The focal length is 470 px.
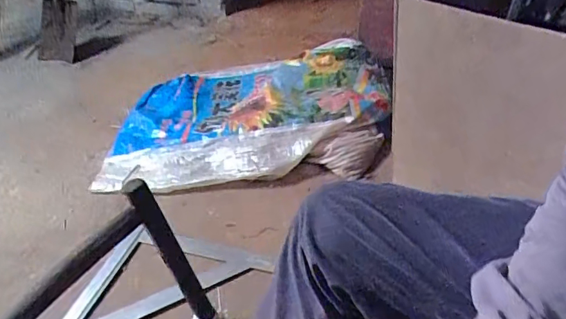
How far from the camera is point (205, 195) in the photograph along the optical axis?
1.200 meters

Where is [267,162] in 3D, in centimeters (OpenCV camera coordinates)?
(-4.0, 0.7, 120.3)

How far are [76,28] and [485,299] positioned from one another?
1938 millimetres

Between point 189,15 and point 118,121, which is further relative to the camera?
point 189,15

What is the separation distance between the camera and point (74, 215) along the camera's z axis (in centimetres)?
122.9

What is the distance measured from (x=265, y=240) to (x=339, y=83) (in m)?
0.553

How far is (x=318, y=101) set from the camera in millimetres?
1310

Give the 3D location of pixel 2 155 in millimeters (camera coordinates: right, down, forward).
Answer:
(-829, -12, 1395)

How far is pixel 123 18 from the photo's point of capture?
197.6cm

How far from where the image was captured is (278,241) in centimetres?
109.7

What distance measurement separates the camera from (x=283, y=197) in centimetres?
119.2

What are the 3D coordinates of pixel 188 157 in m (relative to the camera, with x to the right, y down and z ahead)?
(-0.258, -0.006, 1.281)

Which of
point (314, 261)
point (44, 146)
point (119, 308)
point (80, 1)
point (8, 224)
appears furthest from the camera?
point (80, 1)

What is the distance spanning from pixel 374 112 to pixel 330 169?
0.204 metres

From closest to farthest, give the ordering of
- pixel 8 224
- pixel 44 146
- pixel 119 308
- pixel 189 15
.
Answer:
pixel 119 308
pixel 8 224
pixel 44 146
pixel 189 15

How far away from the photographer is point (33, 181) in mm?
1378

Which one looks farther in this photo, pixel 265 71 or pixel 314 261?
pixel 265 71

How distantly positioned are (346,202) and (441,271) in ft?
0.388

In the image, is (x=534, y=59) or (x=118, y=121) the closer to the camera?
(x=534, y=59)

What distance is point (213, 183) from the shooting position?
122.8 cm

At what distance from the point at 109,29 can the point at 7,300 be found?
1326mm

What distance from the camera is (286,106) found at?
1305 millimetres

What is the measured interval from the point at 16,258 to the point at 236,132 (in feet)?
2.066
